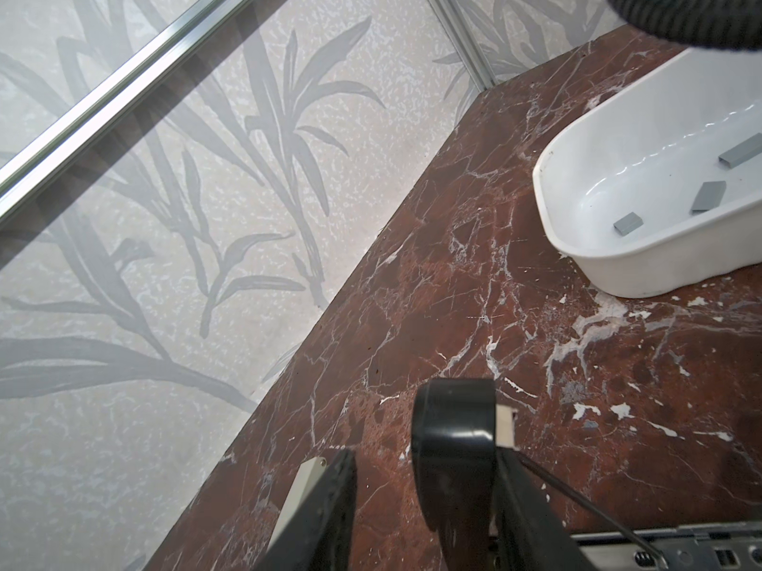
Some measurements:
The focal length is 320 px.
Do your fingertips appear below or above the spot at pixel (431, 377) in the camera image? below
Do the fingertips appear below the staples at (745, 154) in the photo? yes
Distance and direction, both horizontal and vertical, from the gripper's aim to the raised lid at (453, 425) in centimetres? 0.8 centimetres to the right, 2.0 centimetres up
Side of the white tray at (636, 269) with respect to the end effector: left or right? right
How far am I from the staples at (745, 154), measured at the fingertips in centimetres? about 30.6 centimetres
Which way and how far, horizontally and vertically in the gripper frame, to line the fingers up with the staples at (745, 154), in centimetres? 23.7 centimetres to the right, 6.2 centimetres up
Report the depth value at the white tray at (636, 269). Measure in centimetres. about 20.4 centimetres
